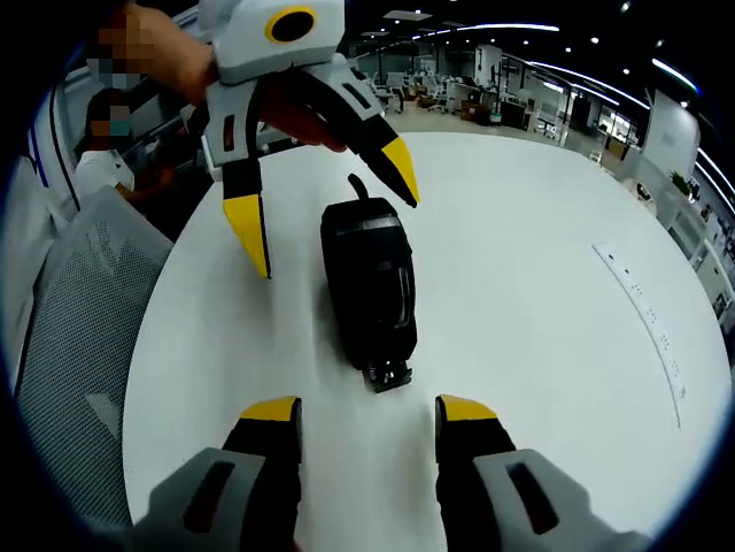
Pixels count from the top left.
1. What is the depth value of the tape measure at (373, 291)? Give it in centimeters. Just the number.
11.6
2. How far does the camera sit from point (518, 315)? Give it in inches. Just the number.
6.8
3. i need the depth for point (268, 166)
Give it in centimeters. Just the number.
41.3
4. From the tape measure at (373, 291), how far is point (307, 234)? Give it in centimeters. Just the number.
16.5
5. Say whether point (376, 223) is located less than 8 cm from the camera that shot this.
No
